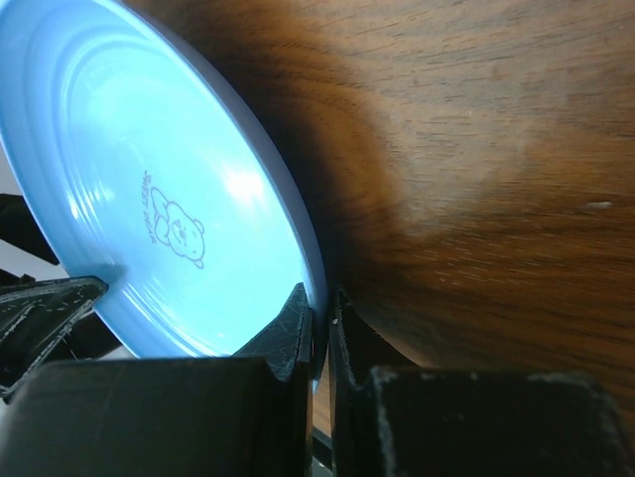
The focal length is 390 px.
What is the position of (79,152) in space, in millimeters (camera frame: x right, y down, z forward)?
(-125, -47, 196)

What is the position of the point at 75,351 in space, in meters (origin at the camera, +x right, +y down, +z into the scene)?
(-0.326, 0.139, 0.504)

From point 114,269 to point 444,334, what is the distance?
199 mm

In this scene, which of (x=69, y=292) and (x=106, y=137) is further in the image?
(x=69, y=292)

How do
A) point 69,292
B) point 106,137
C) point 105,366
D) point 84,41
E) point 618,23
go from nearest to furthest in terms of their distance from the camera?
1. point 105,366
2. point 618,23
3. point 84,41
4. point 106,137
5. point 69,292

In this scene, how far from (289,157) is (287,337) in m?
0.066

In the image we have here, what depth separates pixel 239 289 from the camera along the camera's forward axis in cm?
17.9

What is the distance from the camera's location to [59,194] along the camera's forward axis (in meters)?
0.214

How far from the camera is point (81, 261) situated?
23.1 cm

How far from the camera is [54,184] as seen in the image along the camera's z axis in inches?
8.27

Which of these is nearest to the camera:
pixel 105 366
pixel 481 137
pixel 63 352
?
pixel 105 366

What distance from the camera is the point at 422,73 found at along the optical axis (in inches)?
3.41

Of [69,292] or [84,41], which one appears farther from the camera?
[69,292]

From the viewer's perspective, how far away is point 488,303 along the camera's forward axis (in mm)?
103

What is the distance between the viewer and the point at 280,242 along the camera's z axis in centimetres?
14.7

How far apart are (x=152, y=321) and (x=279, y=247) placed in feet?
0.428

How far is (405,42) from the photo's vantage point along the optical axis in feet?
0.282

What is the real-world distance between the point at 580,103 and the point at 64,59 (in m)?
0.186

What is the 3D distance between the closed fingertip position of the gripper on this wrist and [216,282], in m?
0.065

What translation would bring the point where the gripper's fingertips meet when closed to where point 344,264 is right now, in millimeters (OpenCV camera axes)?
(8, -11, -10)

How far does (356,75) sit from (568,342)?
0.273 feet

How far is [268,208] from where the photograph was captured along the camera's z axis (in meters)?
0.142

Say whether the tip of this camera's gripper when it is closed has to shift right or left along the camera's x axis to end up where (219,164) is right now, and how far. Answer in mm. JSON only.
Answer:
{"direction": "left", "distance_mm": 38}

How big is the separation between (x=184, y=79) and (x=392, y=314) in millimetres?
107

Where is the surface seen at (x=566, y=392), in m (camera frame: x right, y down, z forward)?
(0.020, 0.012, 0.032)

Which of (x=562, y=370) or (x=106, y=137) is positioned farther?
(x=106, y=137)

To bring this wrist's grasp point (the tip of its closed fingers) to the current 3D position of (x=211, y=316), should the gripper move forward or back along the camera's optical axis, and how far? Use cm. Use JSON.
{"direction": "forward", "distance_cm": 5.6}
